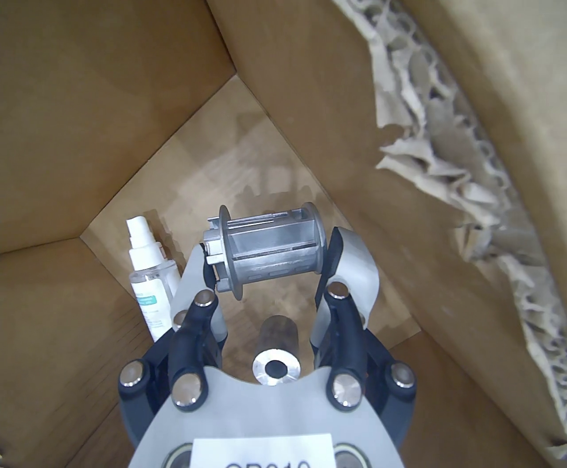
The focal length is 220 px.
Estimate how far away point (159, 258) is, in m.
0.185
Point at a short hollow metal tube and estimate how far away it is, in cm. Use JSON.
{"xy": [279, 345], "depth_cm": 16.9}
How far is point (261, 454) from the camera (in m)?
0.055
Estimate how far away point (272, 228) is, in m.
0.108
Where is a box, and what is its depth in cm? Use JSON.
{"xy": [111, 88], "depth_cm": 10.8}
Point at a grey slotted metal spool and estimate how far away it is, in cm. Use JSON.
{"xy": [268, 251], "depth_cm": 11.0}
